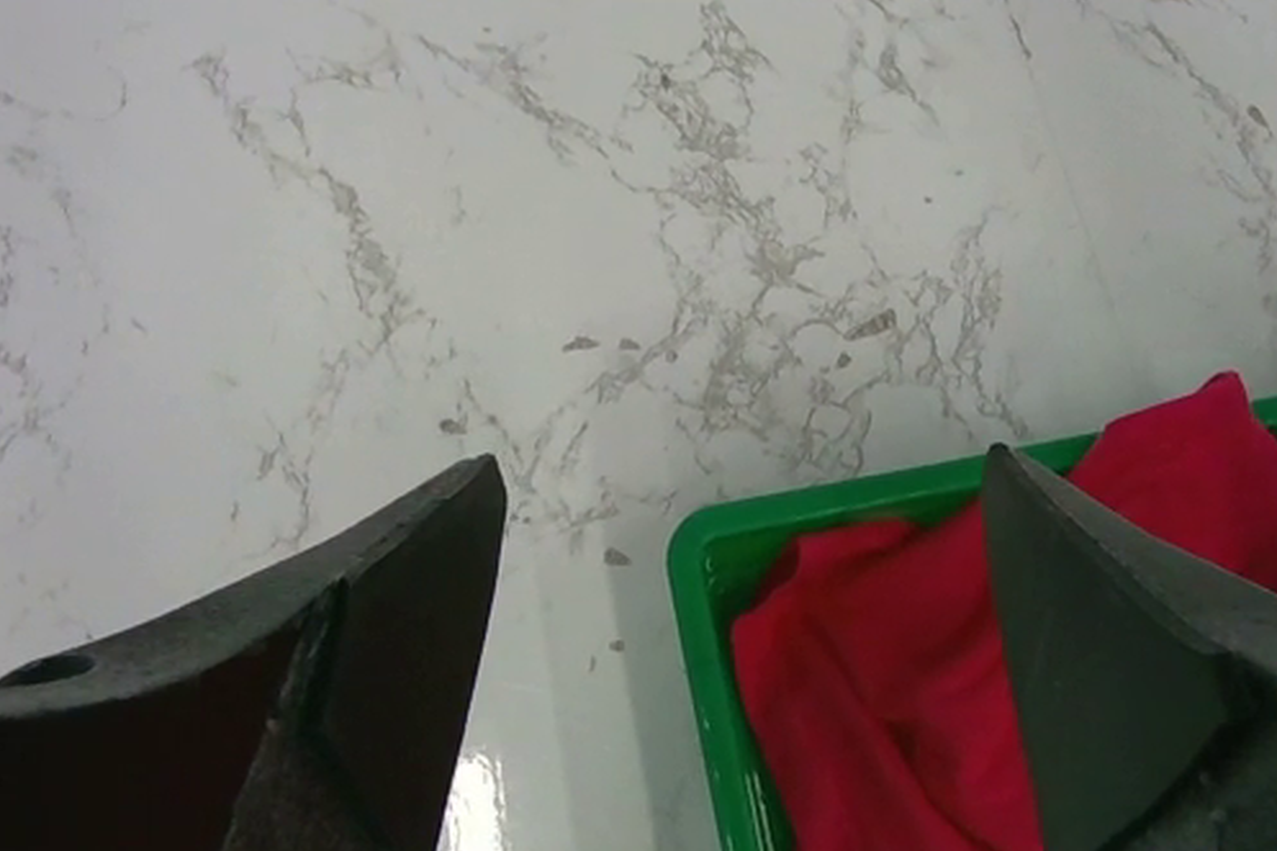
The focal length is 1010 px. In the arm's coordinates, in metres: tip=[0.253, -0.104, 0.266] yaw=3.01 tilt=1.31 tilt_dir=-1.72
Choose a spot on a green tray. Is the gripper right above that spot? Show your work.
Green tray: pixel (725, 546)
Where the gripper would land: (687, 661)
Offset right in the picture ≈ 0.012 m
Offset up in the picture ≈ 0.040 m
Picture right, in the arm's axes = (cos(yaw), sin(yaw)) = (cos(3.01), sin(3.01)) = (-0.991, 0.131)
Picture up, in the arm's axes = (-sin(yaw), cos(yaw)) = (-0.131, -0.991)
Move = offset right × picture right + offset up × picture up = 0.012 × (-0.991, 0.131) + 0.040 × (-0.131, -0.991) = (-0.017, -0.038) m
New position = tip + move = (0.253, -0.104) + (-0.017, -0.038) = (0.236, -0.142) m
Distance to move = √((-0.017)² + (-0.038)²) = 0.042 m
Lined up (within 0.02 m)? 0.042 ≥ 0.02, so no
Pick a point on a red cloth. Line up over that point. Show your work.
Red cloth: pixel (869, 649)
Where the gripper would land: (687, 661)
Offset right in the picture ≈ 0.067 m
Offset up in the picture ≈ 0.010 m
Picture right, in the arm's axes = (cos(yaw), sin(yaw)) = (cos(3.01), sin(3.01)) = (-0.991, 0.131)
Picture up, in the arm's axes = (-sin(yaw), cos(yaw)) = (-0.131, -0.991)
Move = offset right × picture right + offset up × picture up = 0.067 × (-0.991, 0.131) + 0.010 × (-0.131, -0.991) = (-0.068, -0.001) m
New position = tip + move = (0.253, -0.104) + (-0.068, -0.001) = (0.185, -0.105) m
Distance to move = √((-0.068)² + (-0.001)²) = 0.068 m
Already lined up (within 0.02 m)? 0.068 ≥ 0.02, so no
